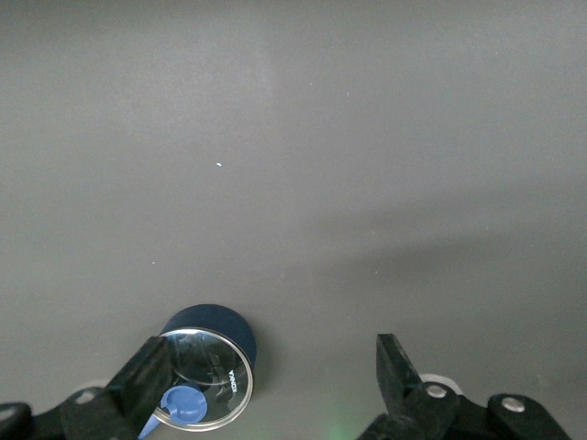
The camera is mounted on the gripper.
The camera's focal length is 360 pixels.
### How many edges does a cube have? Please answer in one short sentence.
A cube has twelve edges.

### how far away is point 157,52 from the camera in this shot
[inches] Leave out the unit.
18.9

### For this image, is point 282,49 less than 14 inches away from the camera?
No.

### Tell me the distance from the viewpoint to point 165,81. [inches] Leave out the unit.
19.3

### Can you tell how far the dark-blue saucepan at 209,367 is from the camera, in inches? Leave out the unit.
20.2

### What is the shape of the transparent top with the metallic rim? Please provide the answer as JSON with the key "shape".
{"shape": "circular"}

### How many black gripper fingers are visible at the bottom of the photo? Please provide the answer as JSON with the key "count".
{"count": 2}

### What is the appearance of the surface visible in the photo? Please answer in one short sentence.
The surface is plain, smooth and grey, with a few small pale specks.

